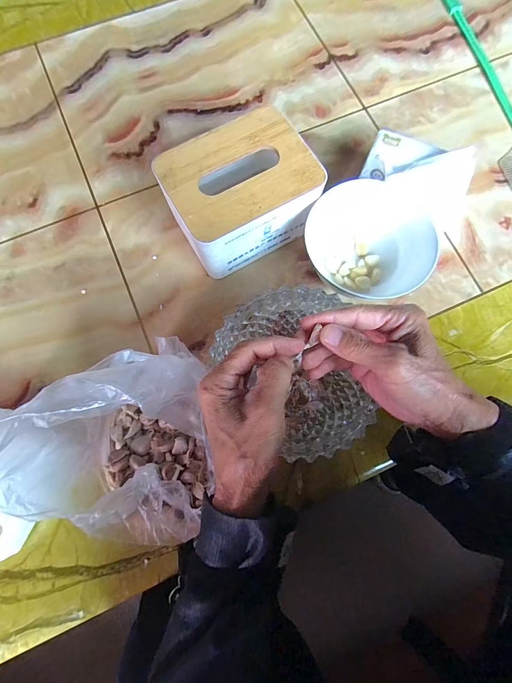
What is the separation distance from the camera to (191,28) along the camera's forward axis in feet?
1.716

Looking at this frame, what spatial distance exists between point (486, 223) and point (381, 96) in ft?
0.798

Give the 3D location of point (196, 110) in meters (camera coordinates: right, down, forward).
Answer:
(-0.087, -0.340, 0.482)

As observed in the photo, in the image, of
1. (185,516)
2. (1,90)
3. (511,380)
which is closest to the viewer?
(185,516)

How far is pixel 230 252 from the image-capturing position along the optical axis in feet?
1.195

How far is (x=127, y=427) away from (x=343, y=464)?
240mm

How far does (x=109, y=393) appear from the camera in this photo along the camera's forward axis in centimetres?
21.4

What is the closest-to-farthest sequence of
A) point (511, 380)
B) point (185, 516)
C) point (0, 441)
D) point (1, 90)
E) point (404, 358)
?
point (0, 441), point (404, 358), point (185, 516), point (511, 380), point (1, 90)

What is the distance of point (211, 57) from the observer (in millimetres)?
499

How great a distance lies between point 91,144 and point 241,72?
9.72 inches

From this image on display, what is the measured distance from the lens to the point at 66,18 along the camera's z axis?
0.527 metres

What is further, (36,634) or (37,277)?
(37,277)

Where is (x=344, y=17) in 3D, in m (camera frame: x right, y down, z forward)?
(0.142, -0.521, 0.527)

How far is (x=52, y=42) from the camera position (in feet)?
1.684

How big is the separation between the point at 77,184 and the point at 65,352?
0.235m

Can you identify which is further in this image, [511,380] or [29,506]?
[511,380]

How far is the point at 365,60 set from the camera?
0.504 metres

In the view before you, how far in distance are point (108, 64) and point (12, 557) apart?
666 millimetres

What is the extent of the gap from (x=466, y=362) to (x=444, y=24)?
0.546m

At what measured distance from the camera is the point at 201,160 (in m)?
0.348

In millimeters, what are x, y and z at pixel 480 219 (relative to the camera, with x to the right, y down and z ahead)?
(301, -164, 440)

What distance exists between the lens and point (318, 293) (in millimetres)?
371

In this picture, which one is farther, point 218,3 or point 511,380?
point 218,3
